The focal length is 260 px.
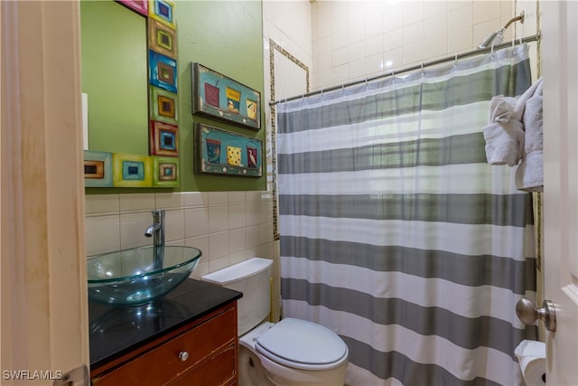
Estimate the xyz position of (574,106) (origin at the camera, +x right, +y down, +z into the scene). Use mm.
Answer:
(490, -149, 440)

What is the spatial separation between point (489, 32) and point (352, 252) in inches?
70.3

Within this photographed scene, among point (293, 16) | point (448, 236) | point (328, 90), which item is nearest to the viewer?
point (448, 236)

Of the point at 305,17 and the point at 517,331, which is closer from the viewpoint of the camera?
the point at 517,331

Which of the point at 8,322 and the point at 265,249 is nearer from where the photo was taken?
the point at 8,322

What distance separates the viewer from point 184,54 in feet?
4.40

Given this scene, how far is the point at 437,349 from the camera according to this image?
1.35 m

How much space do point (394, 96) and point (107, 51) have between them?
139 centimetres

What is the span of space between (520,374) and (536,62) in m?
1.38

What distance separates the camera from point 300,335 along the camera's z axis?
135 centimetres

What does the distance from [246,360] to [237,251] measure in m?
0.59

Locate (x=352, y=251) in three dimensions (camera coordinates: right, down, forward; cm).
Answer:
(39, 36, 159)

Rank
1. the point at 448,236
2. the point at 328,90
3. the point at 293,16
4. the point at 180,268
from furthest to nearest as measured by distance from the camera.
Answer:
the point at 293,16, the point at 328,90, the point at 448,236, the point at 180,268

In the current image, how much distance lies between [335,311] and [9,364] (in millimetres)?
1590

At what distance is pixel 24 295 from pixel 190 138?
1128 millimetres

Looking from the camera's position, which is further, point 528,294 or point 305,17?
point 305,17

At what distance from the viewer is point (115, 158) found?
106 centimetres

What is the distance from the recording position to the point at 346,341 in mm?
1630

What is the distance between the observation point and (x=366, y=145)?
1.52 metres

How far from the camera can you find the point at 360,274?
5.14 ft

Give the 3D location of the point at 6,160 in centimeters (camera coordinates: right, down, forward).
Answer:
(-36, -4, 32)

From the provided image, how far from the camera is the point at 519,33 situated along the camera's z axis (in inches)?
58.2

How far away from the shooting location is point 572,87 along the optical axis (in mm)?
456
